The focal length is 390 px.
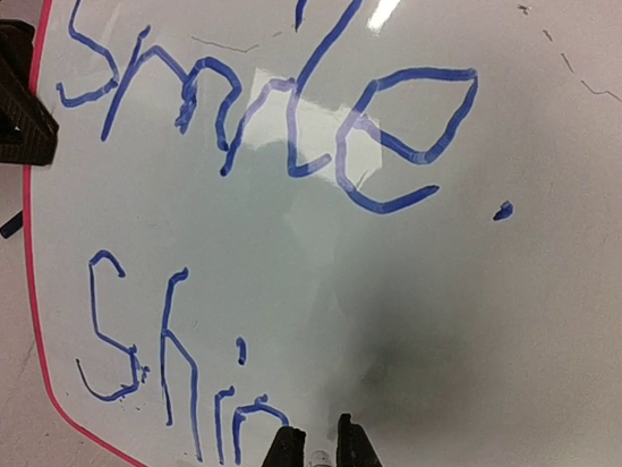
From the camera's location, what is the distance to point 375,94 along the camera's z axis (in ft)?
0.37

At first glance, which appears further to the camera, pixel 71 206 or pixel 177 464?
pixel 177 464

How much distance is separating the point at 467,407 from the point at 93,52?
0.21 m

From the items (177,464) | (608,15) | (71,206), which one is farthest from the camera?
(177,464)

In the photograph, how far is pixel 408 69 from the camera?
0.354 ft

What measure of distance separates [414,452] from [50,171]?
205 mm

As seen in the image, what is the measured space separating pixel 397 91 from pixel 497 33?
0.04m

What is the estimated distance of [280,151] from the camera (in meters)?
0.12

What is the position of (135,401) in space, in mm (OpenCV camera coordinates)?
(-93, 88, 179)

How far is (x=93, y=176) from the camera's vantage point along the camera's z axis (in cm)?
14.7

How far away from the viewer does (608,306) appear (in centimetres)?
10.8

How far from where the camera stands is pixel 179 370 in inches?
6.41

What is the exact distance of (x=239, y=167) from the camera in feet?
0.42

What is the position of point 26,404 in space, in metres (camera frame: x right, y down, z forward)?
(-0.218, 0.127, 0.223)

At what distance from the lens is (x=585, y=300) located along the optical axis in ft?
0.36

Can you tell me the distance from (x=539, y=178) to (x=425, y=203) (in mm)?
38

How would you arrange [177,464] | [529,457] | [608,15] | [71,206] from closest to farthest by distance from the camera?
[608,15], [529,457], [71,206], [177,464]

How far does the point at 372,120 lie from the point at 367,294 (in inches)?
2.24

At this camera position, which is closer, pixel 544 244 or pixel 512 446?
pixel 544 244

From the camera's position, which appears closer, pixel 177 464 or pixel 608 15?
pixel 608 15

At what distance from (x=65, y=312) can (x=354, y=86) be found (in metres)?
0.18

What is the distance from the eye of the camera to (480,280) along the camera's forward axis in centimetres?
11.9

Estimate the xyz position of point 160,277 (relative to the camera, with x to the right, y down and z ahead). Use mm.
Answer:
(-62, 18, 151)
